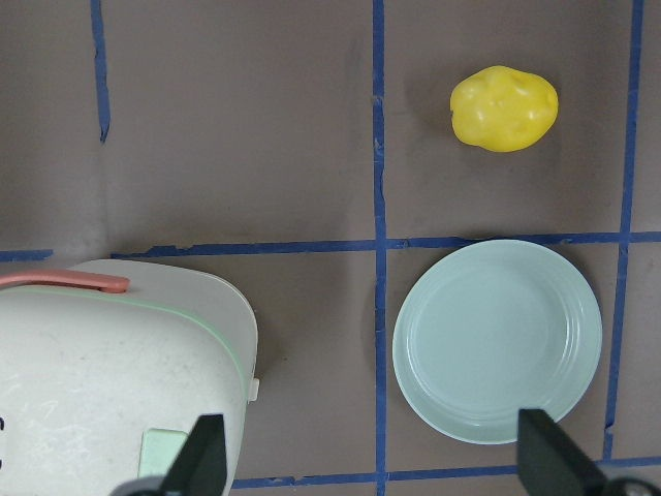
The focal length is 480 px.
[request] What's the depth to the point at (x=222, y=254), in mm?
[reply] Roughly 447 mm.
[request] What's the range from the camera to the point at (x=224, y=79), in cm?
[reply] Around 42.5 cm.
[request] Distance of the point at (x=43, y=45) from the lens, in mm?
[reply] 413 mm or so.
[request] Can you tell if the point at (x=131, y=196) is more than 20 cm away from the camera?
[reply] Yes
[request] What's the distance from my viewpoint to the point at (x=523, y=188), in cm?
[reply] Roughly 45.3 cm from the viewpoint.
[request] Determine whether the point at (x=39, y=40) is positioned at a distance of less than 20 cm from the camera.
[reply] No
